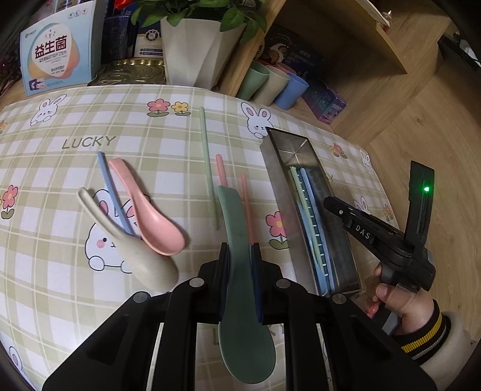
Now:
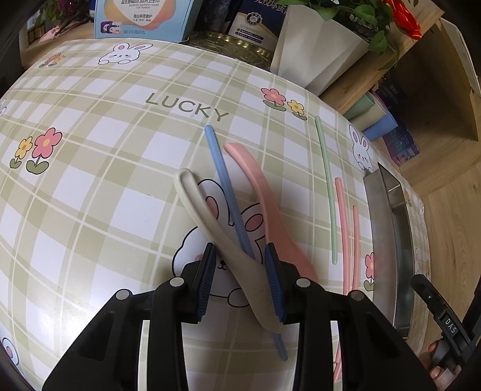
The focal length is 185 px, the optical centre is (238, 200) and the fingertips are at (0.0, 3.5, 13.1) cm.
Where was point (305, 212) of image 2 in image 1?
[180, 192]
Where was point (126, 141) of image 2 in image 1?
[53, 181]
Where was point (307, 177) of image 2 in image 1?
[182, 163]
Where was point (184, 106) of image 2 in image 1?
[85, 143]
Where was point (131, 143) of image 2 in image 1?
[56, 181]
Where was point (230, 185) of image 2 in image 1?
[114, 189]
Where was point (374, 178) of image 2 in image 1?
[266, 142]
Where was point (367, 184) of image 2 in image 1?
[263, 150]
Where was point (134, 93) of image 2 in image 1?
[55, 144]
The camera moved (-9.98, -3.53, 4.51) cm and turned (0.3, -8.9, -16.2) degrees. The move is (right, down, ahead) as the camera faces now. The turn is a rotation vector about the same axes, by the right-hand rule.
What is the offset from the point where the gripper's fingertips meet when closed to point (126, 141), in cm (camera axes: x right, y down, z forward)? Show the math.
Match in image 1: (53, 181)
Lens distortion: too large to triangulate
Depth ≈ 13.6 cm
Right of the camera ≈ -10.0 cm
Down from the camera ≈ -5.2 cm
Offset = (right, down, depth) − fingertips = (-10.0, -5.2, 13.6) − (0.0, 3.5, 13.1) = (-10.0, -8.7, 0.5) cm
Would closing now pinch that exact spot? no
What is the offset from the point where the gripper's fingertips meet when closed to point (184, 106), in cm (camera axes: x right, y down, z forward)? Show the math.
Match in image 1: (85, 143)
Lens distortion: too large to triangulate
Depth ≈ 17.4 cm
Right of the camera ≈ -5.9 cm
Down from the camera ≈ -10.0 cm
Offset = (right, down, depth) − fingertips = (-5.9, -10.0, 17.4) − (0.0, 3.5, 13.1) = (-5.9, -13.5, 4.3) cm
Would closing now pinch that exact spot? no
